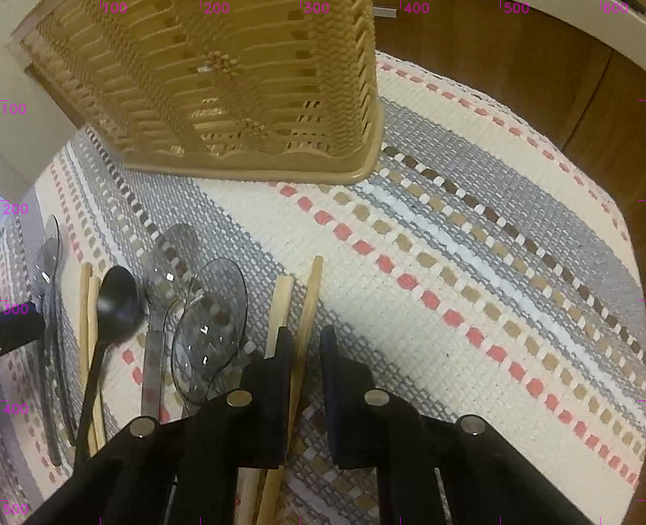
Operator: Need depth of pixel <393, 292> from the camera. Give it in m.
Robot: about 0.133 m
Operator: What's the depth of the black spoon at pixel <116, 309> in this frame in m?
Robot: about 0.134 m
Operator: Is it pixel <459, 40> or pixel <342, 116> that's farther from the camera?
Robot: pixel <459, 40>
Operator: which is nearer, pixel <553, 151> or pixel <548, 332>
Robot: pixel <548, 332>
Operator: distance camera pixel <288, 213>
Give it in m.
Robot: about 0.156 m
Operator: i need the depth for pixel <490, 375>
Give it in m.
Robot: about 0.113 m
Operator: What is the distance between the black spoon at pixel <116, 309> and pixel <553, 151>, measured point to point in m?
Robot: about 0.269 m
